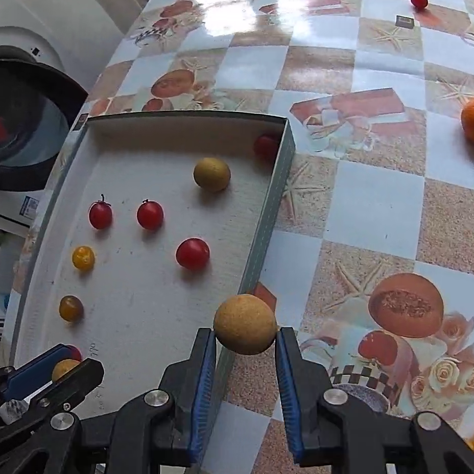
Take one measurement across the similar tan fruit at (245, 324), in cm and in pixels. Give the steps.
Real span ~ 2.3 cm
Endpoints: (231, 351), (260, 298)
Apparent span = sqrt((260 - 231)**2 + (351 - 298)**2) = 60 px
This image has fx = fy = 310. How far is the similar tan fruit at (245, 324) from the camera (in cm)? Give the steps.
Depth = focal length * real span / apparent span = 310 * 2.3 / 60 = 11.9 cm
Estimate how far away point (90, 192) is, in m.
0.286
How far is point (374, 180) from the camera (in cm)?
20.7
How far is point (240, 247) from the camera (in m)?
0.224
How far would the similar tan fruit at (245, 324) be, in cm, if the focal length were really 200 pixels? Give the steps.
Depth = focal length * real span / apparent span = 200 * 2.3 / 60 = 7.7 cm
